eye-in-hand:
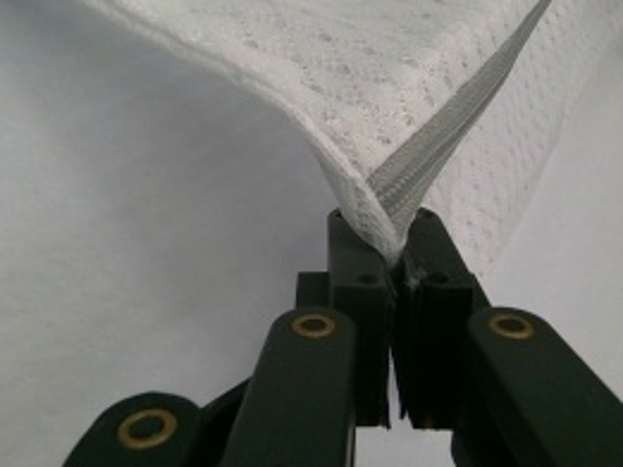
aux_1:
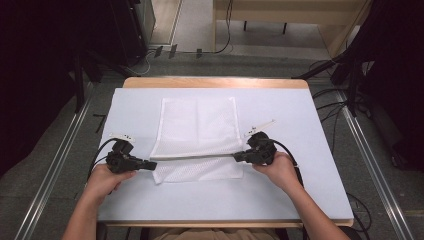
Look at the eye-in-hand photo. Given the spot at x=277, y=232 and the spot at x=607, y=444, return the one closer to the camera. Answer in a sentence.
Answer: Looking at the spot at x=277, y=232 and the spot at x=607, y=444, the camera sits closer to the spot at x=607, y=444.
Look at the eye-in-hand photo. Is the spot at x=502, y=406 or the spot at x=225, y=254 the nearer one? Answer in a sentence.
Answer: The spot at x=502, y=406 and the spot at x=225, y=254 differ in depth, and the closer of them is the spot at x=502, y=406.
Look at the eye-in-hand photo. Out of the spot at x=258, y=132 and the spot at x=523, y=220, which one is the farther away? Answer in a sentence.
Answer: Of the spot at x=258, y=132 and the spot at x=523, y=220, the one sitting further away is the spot at x=523, y=220.
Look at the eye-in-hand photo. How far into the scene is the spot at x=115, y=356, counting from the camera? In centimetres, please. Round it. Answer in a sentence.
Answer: Looking through the camera, the spot at x=115, y=356 is about 11 centimetres away.
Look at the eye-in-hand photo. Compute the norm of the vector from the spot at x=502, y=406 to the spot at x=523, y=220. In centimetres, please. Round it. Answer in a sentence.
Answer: The spot at x=502, y=406 and the spot at x=523, y=220 are 13 centimetres apart.
